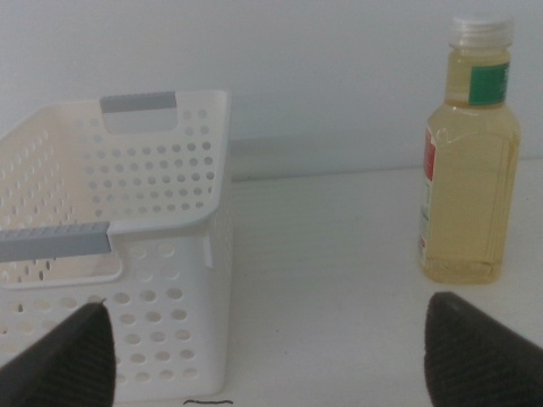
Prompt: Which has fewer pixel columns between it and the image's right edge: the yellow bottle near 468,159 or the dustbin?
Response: the yellow bottle

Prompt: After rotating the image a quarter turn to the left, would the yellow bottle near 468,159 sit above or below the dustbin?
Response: above

